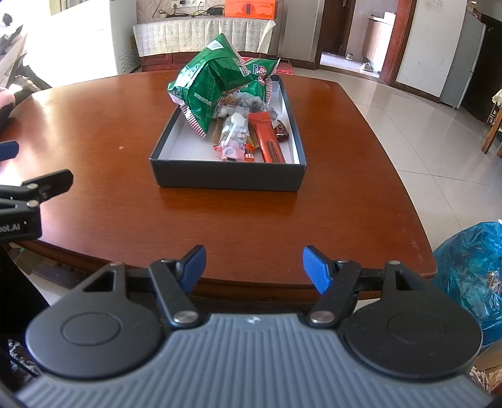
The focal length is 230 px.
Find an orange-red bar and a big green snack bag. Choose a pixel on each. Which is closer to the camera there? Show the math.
Orange-red bar: pixel (268, 138), depth ≈ 31.4 cm
Big green snack bag: pixel (210, 84), depth ≈ 28.3 cm
Comparison: 28.3 < 31.4
Closer: big green snack bag
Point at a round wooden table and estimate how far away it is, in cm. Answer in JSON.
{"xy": [110, 126], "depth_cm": 36.6}
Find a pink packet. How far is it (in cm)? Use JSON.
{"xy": [232, 141], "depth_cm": 29.0}
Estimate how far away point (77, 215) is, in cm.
23.3
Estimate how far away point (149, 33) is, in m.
1.52
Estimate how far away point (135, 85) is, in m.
0.49
